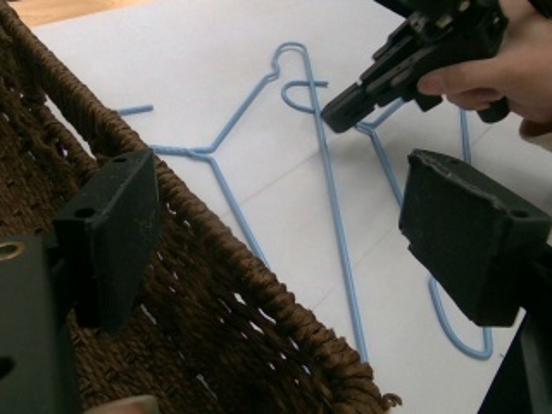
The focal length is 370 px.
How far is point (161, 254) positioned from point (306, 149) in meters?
0.205

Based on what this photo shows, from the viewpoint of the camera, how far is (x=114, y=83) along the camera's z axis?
13.21 inches

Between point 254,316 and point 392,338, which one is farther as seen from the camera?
point 392,338

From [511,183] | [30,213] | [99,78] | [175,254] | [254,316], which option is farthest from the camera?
[511,183]

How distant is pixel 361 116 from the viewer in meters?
0.313

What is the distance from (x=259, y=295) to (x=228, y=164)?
201 millimetres

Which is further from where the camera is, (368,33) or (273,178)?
(368,33)

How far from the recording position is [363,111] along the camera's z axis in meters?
0.309

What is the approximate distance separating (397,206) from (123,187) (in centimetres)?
27.2

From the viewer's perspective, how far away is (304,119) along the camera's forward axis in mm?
365

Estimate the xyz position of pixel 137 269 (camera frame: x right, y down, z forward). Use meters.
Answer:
(-0.035, 0.016, 0.092)

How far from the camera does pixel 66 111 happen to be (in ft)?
0.577

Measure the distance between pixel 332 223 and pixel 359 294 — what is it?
59 millimetres

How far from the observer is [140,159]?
0.321 feet

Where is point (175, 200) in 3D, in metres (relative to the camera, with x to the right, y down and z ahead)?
(-0.037, -0.002, 0.134)

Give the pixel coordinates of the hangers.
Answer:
[332, 199]

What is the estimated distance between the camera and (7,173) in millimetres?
248

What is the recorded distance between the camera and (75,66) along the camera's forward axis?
33.9cm
